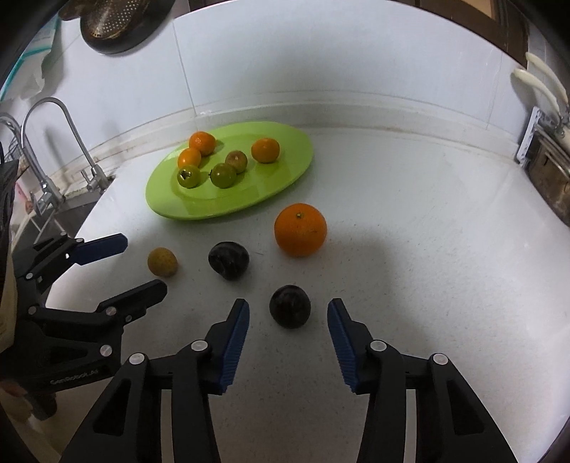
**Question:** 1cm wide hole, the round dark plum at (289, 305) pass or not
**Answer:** no

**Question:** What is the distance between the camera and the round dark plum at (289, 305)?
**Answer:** It's roughly 127mm from the lens.

